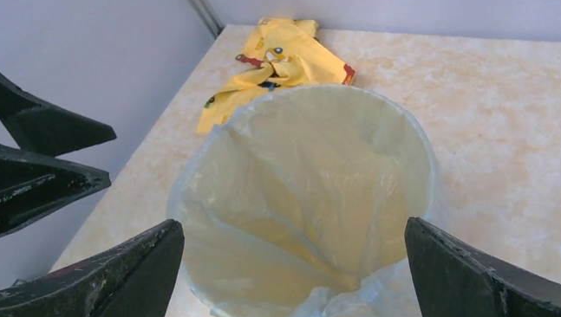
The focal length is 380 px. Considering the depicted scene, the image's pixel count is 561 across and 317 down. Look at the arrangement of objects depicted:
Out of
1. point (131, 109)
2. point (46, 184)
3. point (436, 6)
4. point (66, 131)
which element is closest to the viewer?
point (46, 184)

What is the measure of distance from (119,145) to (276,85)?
39.4 centimetres

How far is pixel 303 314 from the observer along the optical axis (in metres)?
0.262

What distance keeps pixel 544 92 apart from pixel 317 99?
0.394 m

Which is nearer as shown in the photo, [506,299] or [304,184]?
[506,299]

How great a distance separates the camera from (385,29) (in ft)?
2.444

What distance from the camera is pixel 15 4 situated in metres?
0.670

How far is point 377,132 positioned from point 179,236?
28.9cm

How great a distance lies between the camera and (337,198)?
1.506ft

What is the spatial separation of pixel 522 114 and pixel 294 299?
17.09 inches

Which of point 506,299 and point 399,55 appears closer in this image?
point 506,299

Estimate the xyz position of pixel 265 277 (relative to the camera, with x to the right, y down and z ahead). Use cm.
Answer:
(-1.5, 12.3, 38.3)

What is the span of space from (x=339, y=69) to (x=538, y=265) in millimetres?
468

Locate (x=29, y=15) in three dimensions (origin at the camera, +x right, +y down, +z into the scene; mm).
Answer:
(-439, -250, 690)

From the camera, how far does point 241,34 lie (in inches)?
36.96

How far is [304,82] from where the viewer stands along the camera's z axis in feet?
2.430

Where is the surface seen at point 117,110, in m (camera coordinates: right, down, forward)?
(-0.361, -0.106, 0.860)

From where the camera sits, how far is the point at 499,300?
77 millimetres

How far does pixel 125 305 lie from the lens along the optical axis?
10.0 centimetres

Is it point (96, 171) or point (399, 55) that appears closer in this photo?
point (96, 171)

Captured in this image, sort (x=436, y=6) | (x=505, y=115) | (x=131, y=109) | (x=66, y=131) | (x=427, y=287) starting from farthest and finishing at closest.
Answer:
1. (x=131, y=109)
2. (x=436, y=6)
3. (x=505, y=115)
4. (x=66, y=131)
5. (x=427, y=287)

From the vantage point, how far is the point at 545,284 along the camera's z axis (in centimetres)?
8.1

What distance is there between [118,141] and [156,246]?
32.57 inches
